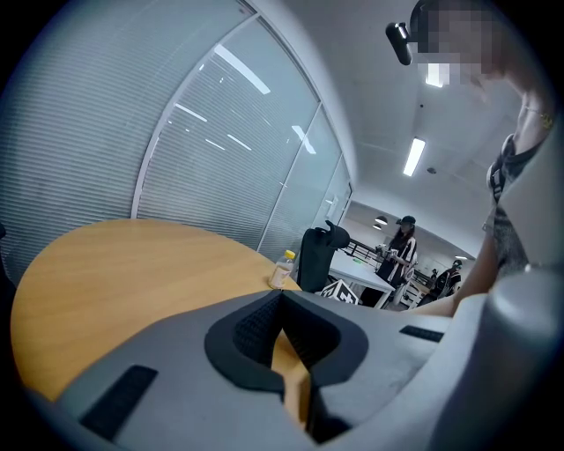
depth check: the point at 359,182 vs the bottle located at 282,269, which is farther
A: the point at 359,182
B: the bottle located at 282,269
A

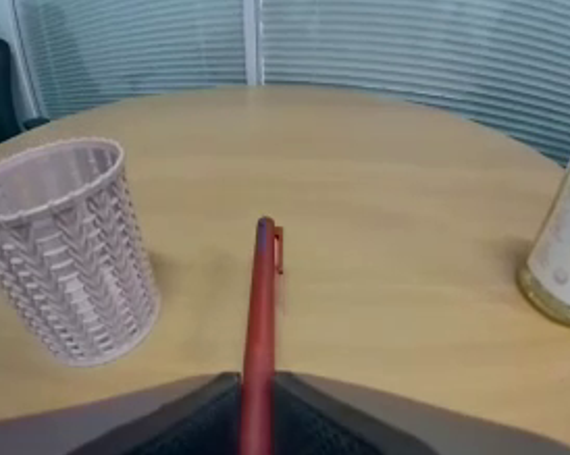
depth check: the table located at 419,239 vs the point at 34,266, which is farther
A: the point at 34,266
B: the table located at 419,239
B

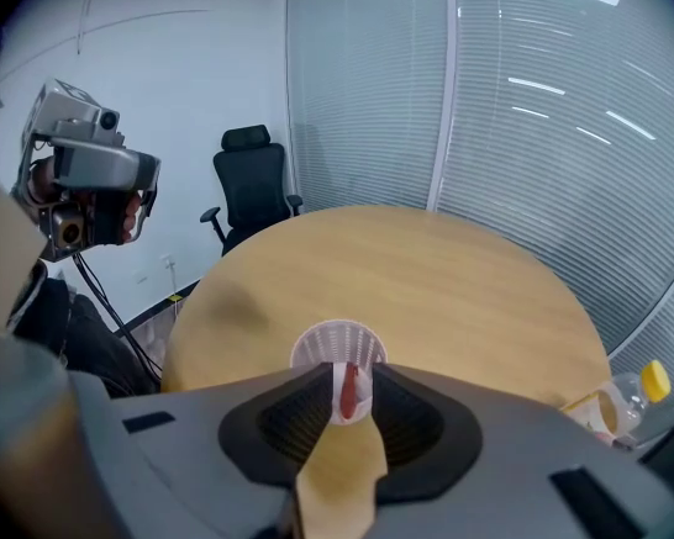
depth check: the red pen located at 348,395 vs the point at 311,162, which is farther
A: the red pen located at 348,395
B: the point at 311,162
B

